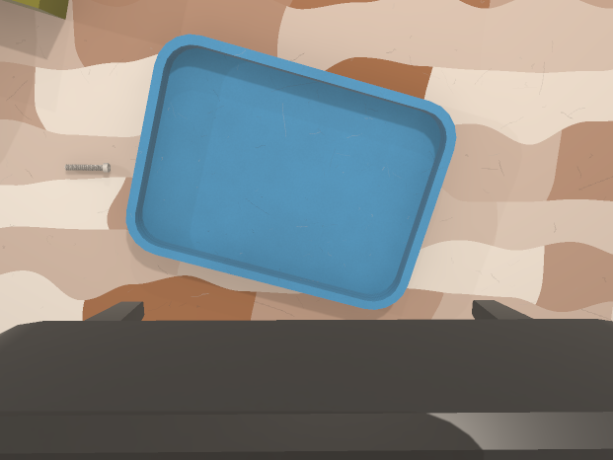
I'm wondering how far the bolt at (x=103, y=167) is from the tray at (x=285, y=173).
9.0 cm

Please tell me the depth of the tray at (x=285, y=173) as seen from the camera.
23.2 cm

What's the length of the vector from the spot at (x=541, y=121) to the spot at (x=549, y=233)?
5.7 cm

